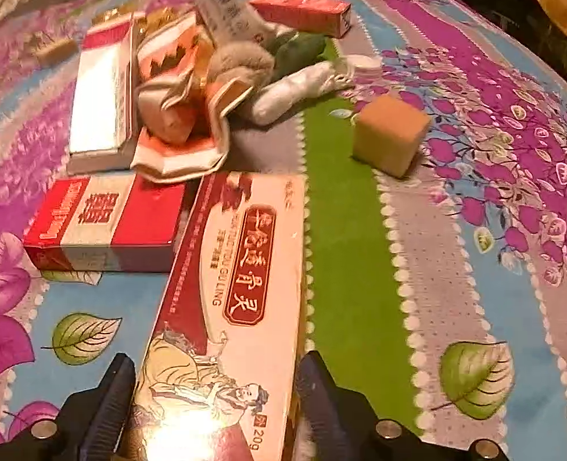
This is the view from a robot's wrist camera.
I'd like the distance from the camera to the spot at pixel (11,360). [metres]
0.126 metres.
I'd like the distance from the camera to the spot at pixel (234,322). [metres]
0.125 metres.
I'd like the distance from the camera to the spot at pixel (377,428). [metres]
0.074 metres.
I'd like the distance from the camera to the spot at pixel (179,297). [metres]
0.131 metres.
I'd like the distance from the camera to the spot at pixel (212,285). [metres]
0.135 metres.
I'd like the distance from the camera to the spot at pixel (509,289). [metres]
0.168 metres.
